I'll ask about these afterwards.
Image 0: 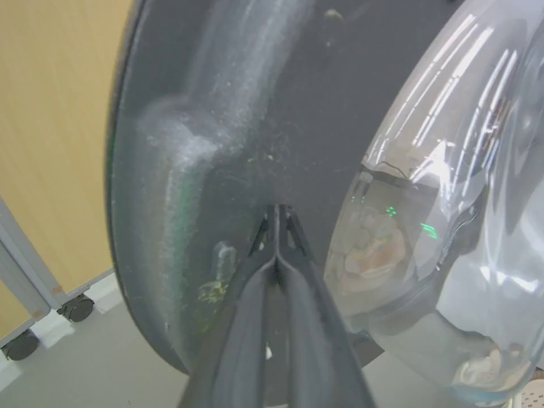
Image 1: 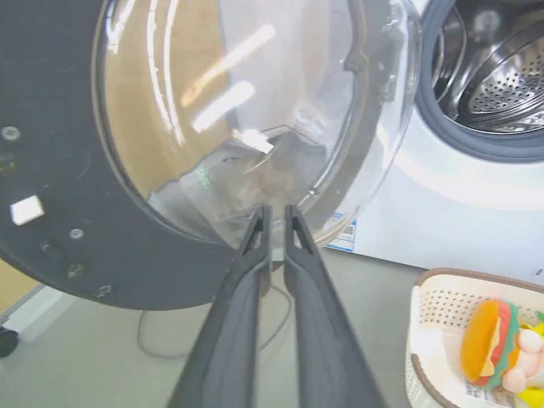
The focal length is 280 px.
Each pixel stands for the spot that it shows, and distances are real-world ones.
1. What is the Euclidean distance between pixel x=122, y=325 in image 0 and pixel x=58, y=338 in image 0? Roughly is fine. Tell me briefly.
Around 14 cm, point to point.
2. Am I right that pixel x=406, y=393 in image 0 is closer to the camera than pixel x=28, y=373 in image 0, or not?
yes
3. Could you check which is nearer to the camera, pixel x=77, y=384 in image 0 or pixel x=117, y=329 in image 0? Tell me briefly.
Pixel x=77, y=384 in image 0, it seems.
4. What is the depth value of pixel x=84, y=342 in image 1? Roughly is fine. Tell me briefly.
Maybe 64 cm.
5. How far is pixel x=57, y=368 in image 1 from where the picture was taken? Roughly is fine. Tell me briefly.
Looks like 59 cm.
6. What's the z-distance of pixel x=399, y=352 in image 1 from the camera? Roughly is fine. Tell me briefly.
Around 52 cm.
